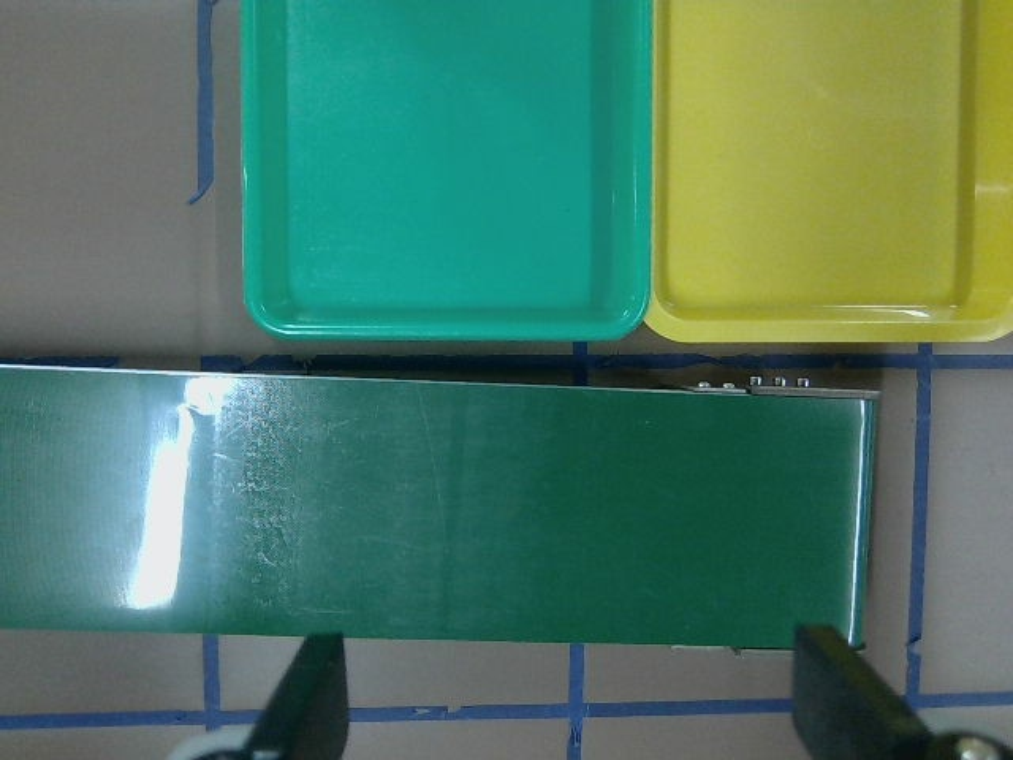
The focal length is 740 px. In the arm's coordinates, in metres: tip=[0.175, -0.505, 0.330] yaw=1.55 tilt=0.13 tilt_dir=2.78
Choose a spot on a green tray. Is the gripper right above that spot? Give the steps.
Green tray: at (448, 151)
Going straight down, the gripper lands at: (513, 487)
Error right in the image: about -0.034 m
Error up in the image: about 0.211 m
Image right, in the arm's axes = (cos(yaw), sin(yaw)) = (cos(1.55), sin(1.55)) = (0.021, 1.000)
Image up, in the arm's axes = (-sin(yaw), cos(yaw)) = (-1.000, 0.021)
Move = error right * image right + error up * image up = -0.034 * (0.021, 1.000) + 0.211 * (-1.000, 0.021) = (-0.212, -0.030) m
New position = tip + move = (0.175, -0.505) + (-0.212, -0.030) = (-0.037, -0.535) m
Length of the move = sqrt((-0.212)^2 + (-0.030)^2) = 0.214 m
Lined up (within 0.02 m)? 0.214 >= 0.02, so no
